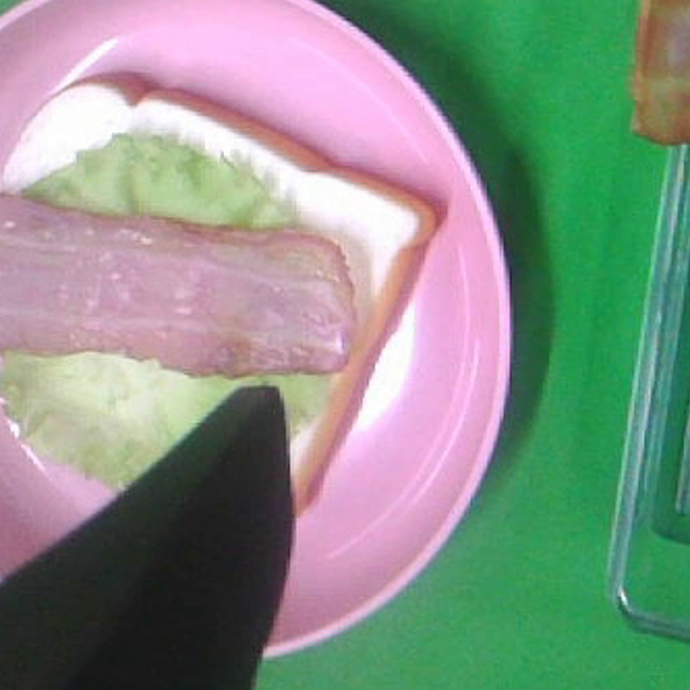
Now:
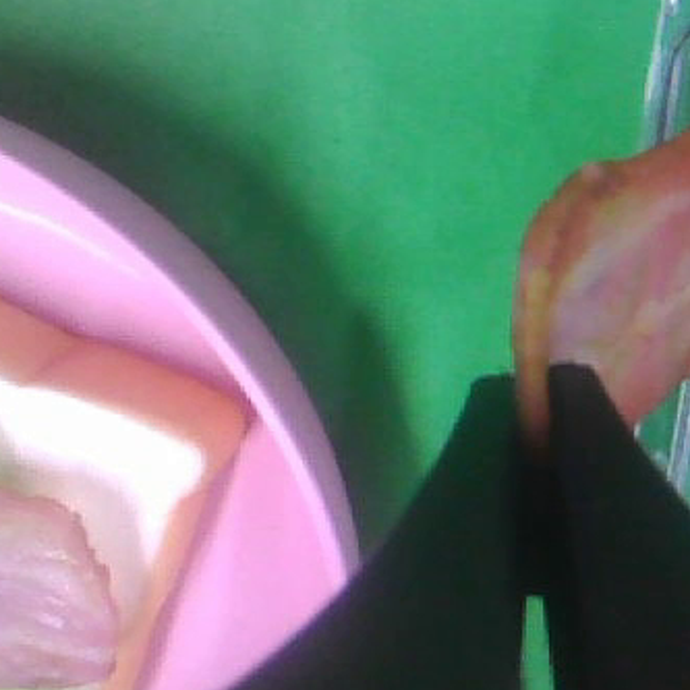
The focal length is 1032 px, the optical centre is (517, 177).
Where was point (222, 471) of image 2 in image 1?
[422, 244]
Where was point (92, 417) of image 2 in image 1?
[350, 193]
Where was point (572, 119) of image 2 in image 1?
hidden
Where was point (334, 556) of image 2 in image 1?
[501, 265]
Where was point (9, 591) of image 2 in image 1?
[289, 300]
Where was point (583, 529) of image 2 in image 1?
on the gripper
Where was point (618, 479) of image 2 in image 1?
on the gripper
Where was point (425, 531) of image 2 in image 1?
on the gripper
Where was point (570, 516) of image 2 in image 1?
on the gripper
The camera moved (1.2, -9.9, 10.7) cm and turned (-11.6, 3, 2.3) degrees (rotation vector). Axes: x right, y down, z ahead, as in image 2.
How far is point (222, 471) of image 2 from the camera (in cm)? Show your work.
Same point in image 1: (422, 244)
Lens distortion: small
With the camera's turn undone = (422, 244) rotated by (11.6, -3, -2.3) degrees = (365, 39)
Disparity in y = 39 - 471 = -432 px
Pixels from centre = 39 - 177 = -138 px
Depth = (focal length × move down - pixels from centre × move ahead) / disparity = (1032 × (-9.9) - (-138) × 10.7) / (-432) = (-10216.8 - (-1476.6)) / (-432) = -8740.2 / (-432) = 20.2 cm
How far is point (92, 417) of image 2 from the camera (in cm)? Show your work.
Same point in image 1: (350, 193)
Lens distortion: small
With the camera's turn undone = (350, 193) rotated by (11.6, -3, -2.3) degrees = (287, -11)
Disparity in y = -11 - 417 = -428 px
Pixels from centre = -11 - 177 = -188 px
Depth = (focal length × move down - pixels from centre × move ahead) / disparity = (1032 × (-9.9) - (-188) × 10.7) / (-428) = (-10216.8 - (-2011.6)) / (-428) = -8205.2 / (-428) = 19.2 cm
